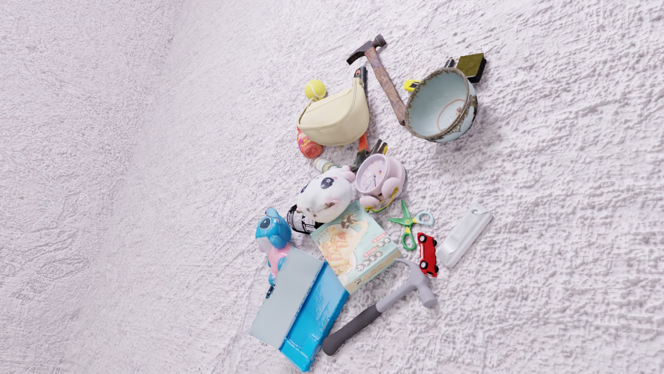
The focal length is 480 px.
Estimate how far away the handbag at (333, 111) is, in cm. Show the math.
Opposite edges: (297, 120), (369, 119)
True size across the line of sight ≈ 19.4 cm
Apparent size = √((369 − 297)² + (120 − 119)²) = 72 px
Distance = focal length × true size / apparent size = 480 × 19.4 / 72 = 129.3 cm
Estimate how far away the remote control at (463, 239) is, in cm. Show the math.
Opposite edges: (485, 208), (441, 262)
True size across the line of sight ≈ 13.4 cm
Apparent size = √((485 − 441)² + (262 − 208)²) = 70 px
Distance = focal length × true size / apparent size = 480 × 13.4 / 70 = 91.9 cm
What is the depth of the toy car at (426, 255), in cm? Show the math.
Opposite edges: (426, 234), (429, 276)
True size across the line of sight ≈ 8.4 cm
Apparent size = √((429 − 426)² + (276 − 234)²) = 42 px
Distance = focal length × true size / apparent size = 480 × 8.4 / 42 = 96.0 cm
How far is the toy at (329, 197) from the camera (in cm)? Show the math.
Opposite edges: (302, 213), (349, 166)
True size across the line of sight ≈ 15.7 cm
Apparent size = √((349 − 302)² + (213 − 166)²) = 66 px
Distance = focal length × true size / apparent size = 480 × 15.7 / 66 = 114.2 cm
